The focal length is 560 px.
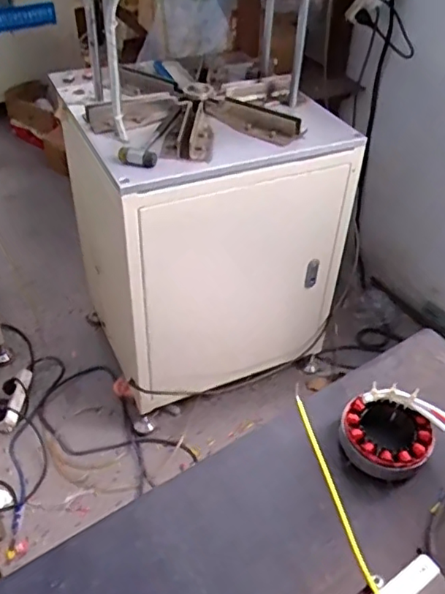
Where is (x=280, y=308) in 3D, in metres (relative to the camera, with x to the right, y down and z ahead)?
(0.143, 0.027, 1.376)

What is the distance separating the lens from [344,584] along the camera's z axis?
0.47m

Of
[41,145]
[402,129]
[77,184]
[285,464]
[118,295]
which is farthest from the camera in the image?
[41,145]

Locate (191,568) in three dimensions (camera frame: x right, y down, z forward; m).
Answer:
(-0.026, 0.230, 0.484)

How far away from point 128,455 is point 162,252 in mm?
581

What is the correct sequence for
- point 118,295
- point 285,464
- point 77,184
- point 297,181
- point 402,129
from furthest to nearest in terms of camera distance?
point 402,129, point 118,295, point 77,184, point 297,181, point 285,464

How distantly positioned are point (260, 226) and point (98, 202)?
0.40 metres

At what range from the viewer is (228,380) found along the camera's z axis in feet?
4.86

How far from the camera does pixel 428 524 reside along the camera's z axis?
521mm

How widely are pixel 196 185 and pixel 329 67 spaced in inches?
30.39

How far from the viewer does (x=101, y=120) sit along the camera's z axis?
1.13 m

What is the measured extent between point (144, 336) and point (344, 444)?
30.10 inches

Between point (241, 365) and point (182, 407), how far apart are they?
210mm

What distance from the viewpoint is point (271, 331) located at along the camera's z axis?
140.6cm

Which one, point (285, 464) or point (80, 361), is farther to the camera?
point (80, 361)

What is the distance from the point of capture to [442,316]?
5.847ft

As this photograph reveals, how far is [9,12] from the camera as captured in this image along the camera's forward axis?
2507 millimetres

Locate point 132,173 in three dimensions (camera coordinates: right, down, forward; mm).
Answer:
(-163, -223, 1015)

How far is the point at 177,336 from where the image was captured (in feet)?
4.30

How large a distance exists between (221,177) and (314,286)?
419mm

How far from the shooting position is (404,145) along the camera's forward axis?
67.79 inches

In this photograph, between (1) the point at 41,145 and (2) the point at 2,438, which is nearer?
(2) the point at 2,438

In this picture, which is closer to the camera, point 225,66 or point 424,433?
point 424,433
